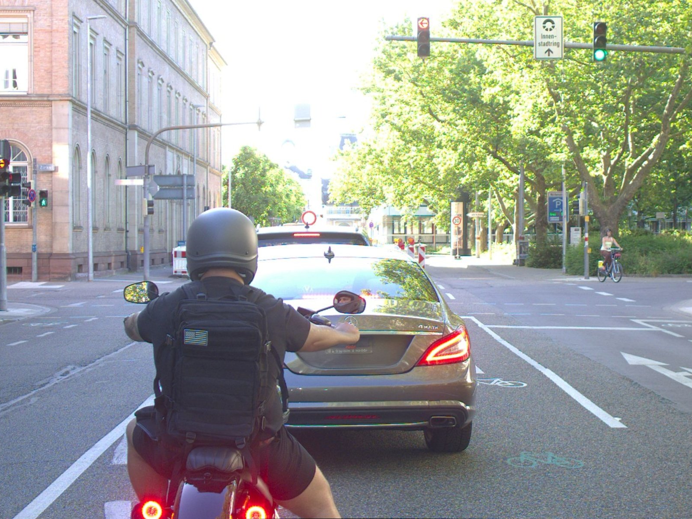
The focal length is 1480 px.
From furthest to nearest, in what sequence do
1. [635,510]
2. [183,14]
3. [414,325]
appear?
[183,14]
[414,325]
[635,510]

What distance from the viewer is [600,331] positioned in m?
23.7

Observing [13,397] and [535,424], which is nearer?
[535,424]

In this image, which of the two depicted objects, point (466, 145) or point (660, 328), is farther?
point (466, 145)

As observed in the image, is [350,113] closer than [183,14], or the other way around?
[350,113]

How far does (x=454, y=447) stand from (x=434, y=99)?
68.7 meters

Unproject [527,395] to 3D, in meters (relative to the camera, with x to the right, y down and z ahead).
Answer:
(1.73, 1.29, 14.16)

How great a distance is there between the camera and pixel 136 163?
60082 mm

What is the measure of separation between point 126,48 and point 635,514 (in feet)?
168

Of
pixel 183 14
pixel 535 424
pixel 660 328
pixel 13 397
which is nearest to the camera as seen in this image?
pixel 535 424

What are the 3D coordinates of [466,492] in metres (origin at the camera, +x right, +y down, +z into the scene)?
(0.72, 1.38, 8.81)

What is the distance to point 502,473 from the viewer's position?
955cm

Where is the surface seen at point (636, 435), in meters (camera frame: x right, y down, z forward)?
(2.24, 1.34, 11.40)

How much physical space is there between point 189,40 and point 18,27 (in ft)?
92.0

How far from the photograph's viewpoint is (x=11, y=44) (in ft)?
160

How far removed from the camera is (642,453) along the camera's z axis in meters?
10.4

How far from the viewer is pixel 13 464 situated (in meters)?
10.0

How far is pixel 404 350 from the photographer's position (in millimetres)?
9076

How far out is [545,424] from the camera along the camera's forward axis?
11974 millimetres

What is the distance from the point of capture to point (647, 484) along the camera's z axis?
911 cm

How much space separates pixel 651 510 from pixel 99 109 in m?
44.6

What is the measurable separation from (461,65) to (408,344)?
2438 inches

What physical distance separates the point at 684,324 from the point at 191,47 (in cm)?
5336
